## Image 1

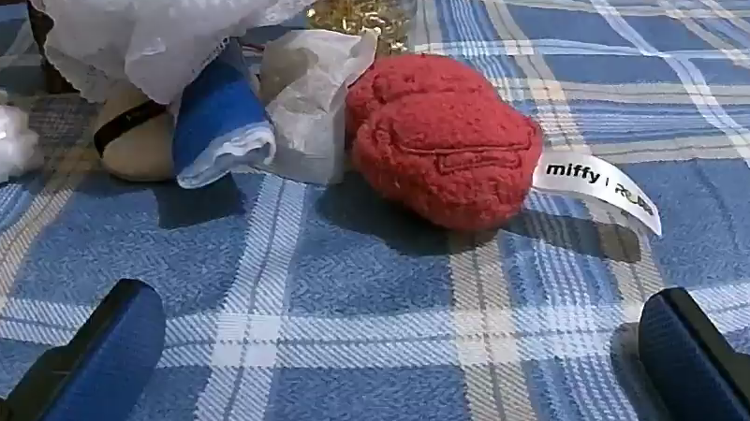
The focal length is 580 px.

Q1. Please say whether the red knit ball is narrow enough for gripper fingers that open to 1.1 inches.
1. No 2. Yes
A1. 1.

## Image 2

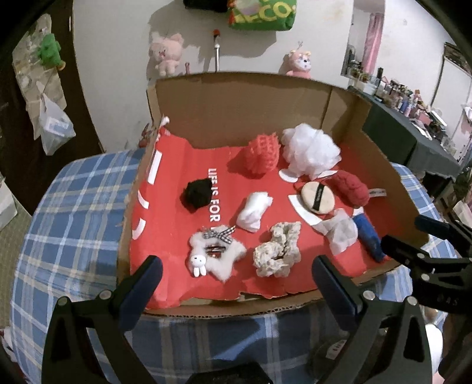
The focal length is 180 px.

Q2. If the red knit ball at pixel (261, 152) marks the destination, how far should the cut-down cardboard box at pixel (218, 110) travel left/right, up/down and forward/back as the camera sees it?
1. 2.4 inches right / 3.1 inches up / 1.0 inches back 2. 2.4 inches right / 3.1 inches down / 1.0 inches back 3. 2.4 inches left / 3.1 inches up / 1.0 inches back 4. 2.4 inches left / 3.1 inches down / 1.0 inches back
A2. 2.

